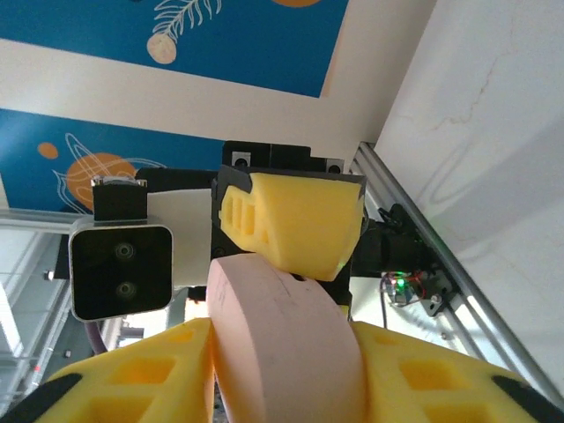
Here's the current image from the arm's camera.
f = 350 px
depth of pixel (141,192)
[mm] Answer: Depth: 157 mm.
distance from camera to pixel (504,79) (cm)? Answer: It's 42 cm away.
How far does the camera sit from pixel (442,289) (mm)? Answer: Roughly 481 mm from the viewpoint.
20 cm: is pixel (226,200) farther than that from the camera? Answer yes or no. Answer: No
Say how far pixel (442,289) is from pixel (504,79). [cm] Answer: Approximately 28 cm.
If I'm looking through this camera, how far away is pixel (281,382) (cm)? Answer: I'd estimate 6 cm.
